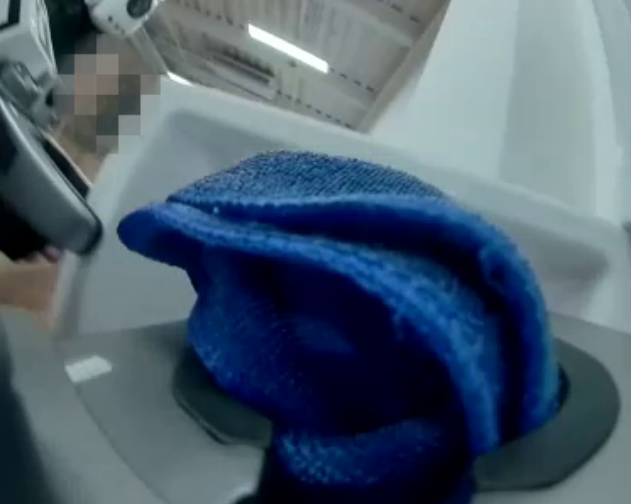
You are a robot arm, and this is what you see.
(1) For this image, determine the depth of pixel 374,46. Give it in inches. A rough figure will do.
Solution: ~94 in
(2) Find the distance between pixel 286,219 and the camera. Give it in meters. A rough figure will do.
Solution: ~0.08 m
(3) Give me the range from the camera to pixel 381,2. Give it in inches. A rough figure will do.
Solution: ~71 in
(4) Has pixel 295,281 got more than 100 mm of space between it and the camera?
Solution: nope
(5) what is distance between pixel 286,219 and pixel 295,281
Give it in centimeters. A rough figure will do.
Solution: ~2 cm
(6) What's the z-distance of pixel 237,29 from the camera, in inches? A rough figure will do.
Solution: ~119 in
